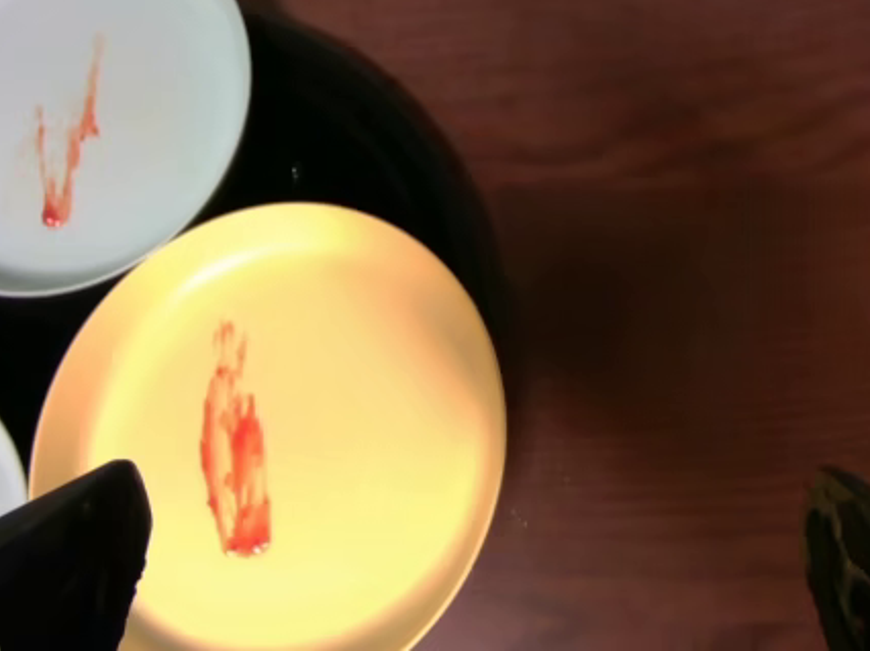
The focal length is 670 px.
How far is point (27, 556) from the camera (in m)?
0.070
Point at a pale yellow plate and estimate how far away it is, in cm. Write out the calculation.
Position in the image: (370, 374)
Endpoints: (39, 427), (505, 427)
Size in the image = 505 - 39 = 466 px
Physical size ≈ 18.1 cm
Distance = focal length * physical size / size in the image = 670 * 18.1 / 466 = 26.0 cm
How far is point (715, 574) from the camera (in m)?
0.250
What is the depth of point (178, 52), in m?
0.304
